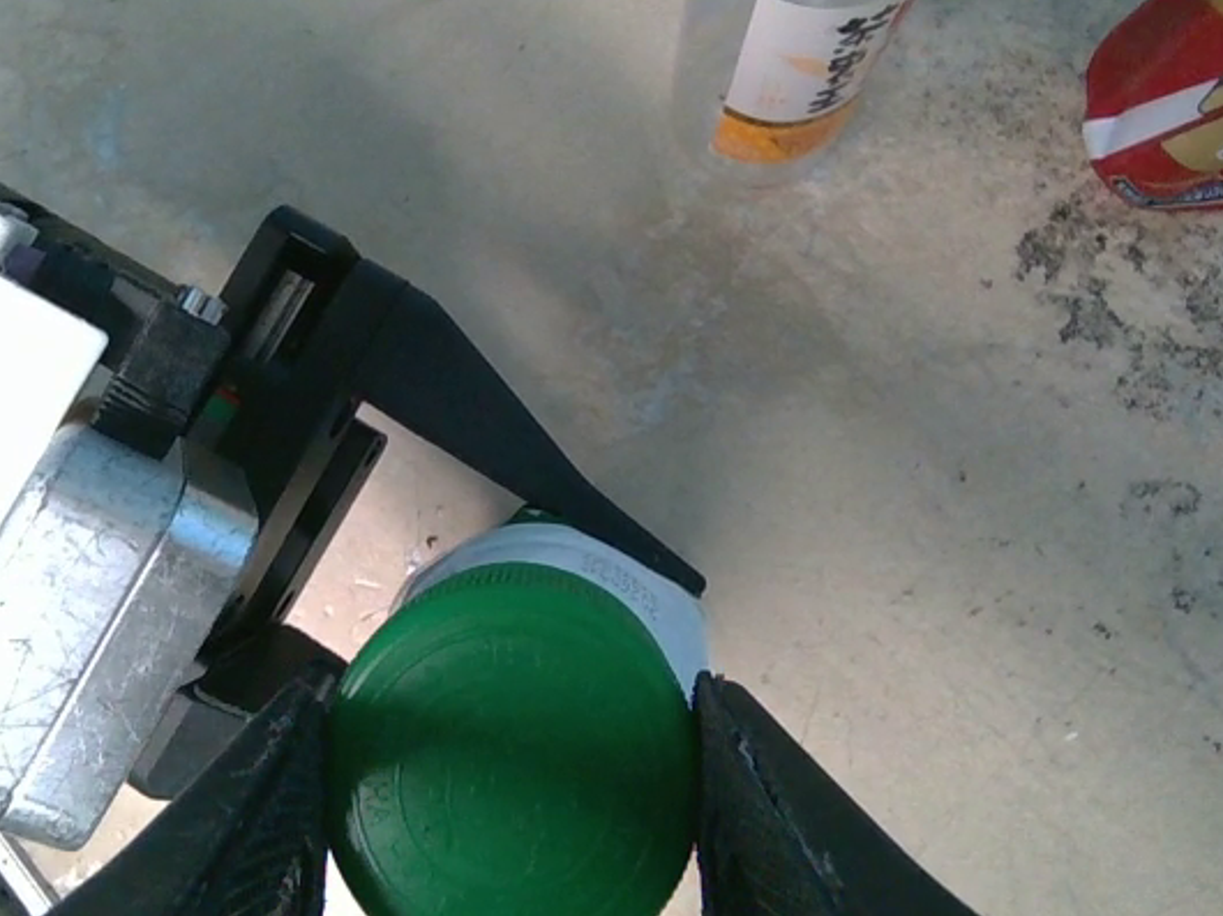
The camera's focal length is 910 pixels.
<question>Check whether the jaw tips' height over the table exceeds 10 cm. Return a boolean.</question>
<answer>true</answer>
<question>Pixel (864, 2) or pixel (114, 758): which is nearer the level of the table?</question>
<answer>pixel (864, 2)</answer>
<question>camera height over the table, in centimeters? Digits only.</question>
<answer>30.1</answer>
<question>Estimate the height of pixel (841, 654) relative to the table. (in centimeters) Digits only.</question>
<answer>0.0</answer>
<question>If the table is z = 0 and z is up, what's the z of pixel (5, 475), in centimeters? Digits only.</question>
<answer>21.4</answer>
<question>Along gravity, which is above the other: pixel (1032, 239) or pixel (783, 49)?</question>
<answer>pixel (783, 49)</answer>
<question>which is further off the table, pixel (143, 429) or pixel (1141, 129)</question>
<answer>pixel (143, 429)</answer>
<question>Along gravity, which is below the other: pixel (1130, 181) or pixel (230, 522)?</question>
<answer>pixel (1130, 181)</answer>
